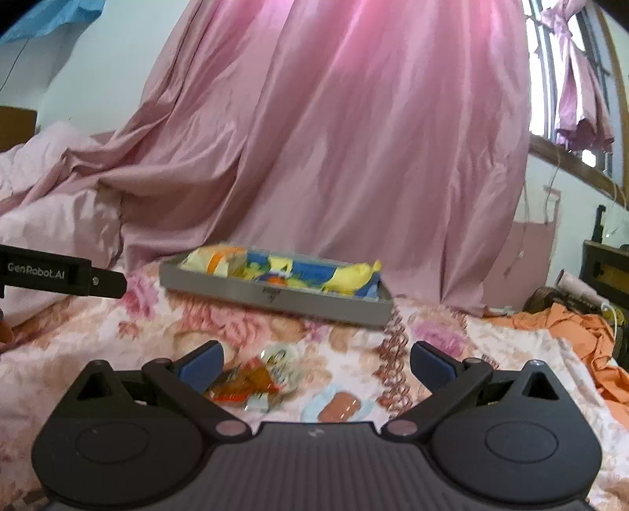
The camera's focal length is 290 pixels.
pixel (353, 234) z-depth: 678 mm
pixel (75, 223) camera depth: 358 mm
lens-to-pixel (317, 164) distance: 676 mm
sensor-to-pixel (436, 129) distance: 630 mm
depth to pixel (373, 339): 406 mm
